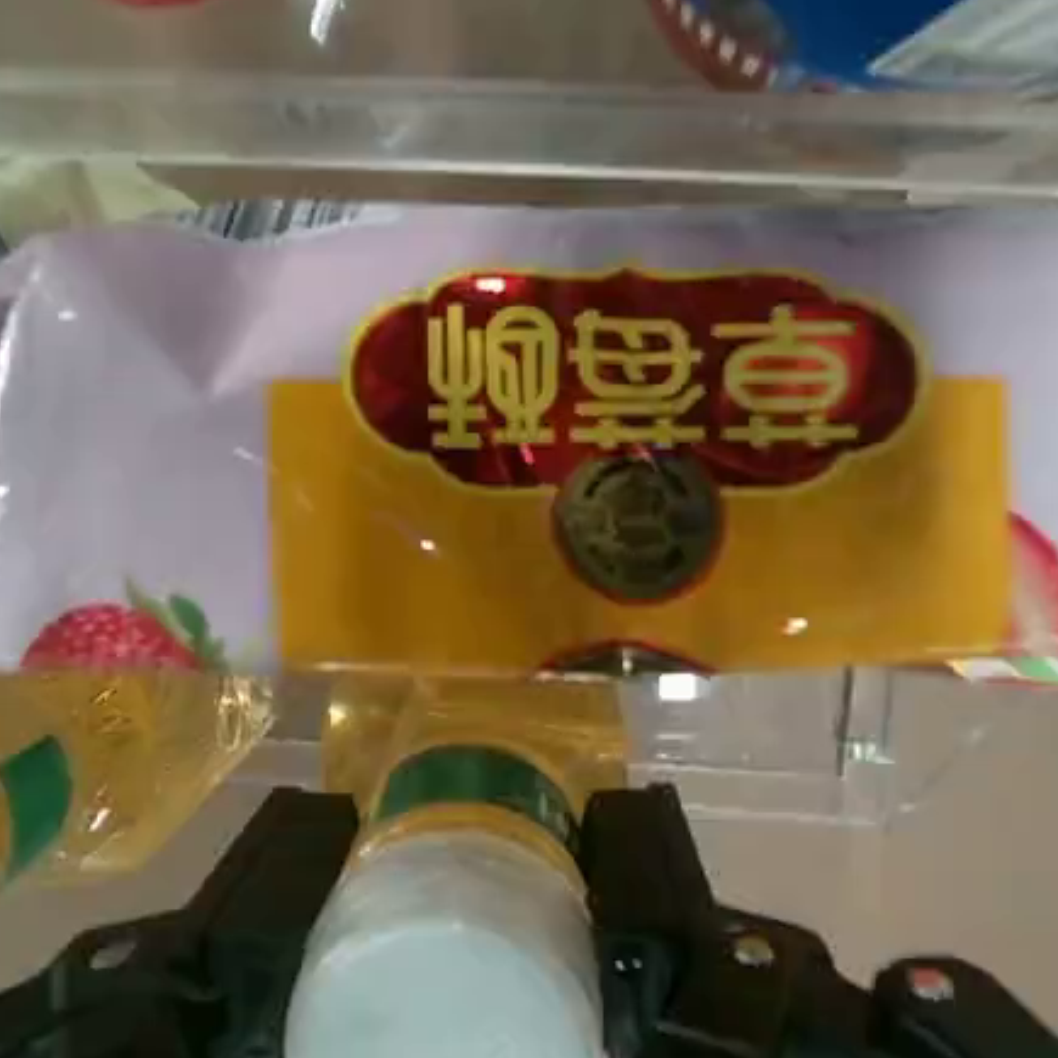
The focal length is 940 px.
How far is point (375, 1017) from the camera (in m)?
0.10
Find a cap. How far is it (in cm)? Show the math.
Location: (446, 981)
Endpoints: (302, 968), (594, 968)
Size in the image = 594 - 302 = 292 px
Physical size ≈ 3.1 cm
Distance from the camera = focal length * physical size / size in the image = 940 * 3.1 / 292 = 10.0 cm
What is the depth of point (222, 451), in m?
0.10
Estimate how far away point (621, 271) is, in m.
0.11
